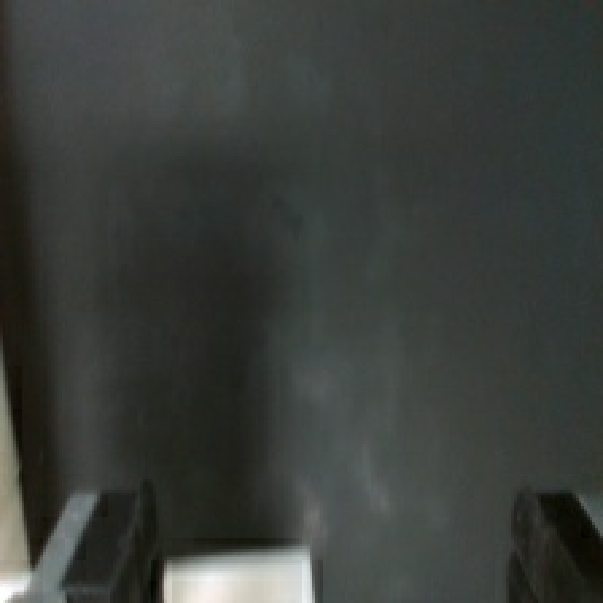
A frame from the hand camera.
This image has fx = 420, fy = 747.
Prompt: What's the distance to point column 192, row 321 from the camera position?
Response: 6.7 in.

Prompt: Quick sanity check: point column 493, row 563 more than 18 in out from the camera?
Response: No.

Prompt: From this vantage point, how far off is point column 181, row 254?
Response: 6.5 in.

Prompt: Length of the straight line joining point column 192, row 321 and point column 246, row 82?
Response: 2.2 in.

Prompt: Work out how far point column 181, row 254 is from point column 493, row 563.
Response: 6.7 in.

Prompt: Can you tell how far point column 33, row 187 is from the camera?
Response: 6.0 in.

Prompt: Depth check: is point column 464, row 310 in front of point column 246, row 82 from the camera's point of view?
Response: No.

